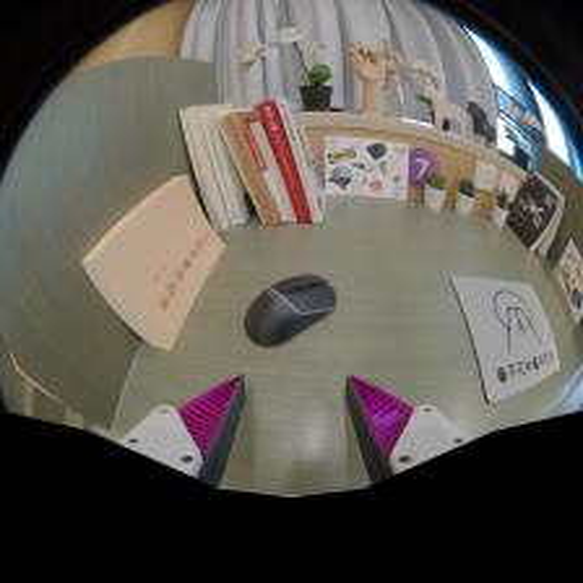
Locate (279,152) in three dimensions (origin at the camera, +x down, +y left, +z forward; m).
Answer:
(-0.223, 0.020, 0.319)

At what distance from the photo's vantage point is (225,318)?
273 millimetres

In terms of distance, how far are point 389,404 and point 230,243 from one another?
36.0cm

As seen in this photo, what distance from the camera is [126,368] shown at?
0.215 meters

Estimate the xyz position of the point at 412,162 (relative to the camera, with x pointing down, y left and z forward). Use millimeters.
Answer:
(-310, -291, 428)

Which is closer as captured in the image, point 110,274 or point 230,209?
point 110,274

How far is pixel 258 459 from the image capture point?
0.157 meters

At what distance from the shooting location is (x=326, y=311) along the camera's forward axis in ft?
0.831

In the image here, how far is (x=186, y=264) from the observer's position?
0.956ft

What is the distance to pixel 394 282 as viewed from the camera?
0.957 feet

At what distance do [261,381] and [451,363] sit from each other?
0.209 meters

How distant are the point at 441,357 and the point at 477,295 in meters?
0.141

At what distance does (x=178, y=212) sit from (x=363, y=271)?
0.276 m

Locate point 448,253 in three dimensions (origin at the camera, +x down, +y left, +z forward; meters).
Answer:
(-0.065, -0.277, 0.328)

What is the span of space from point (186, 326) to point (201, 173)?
261 millimetres

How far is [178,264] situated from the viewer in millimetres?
278

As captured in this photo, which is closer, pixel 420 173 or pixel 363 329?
pixel 363 329

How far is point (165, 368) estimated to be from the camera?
226mm

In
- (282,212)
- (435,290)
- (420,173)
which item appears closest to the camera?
(435,290)

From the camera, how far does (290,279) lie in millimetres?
261

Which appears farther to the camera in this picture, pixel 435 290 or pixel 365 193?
pixel 365 193

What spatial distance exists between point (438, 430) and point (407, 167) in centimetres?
55.3

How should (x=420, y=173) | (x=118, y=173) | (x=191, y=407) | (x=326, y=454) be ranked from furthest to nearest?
(x=420, y=173), (x=118, y=173), (x=326, y=454), (x=191, y=407)
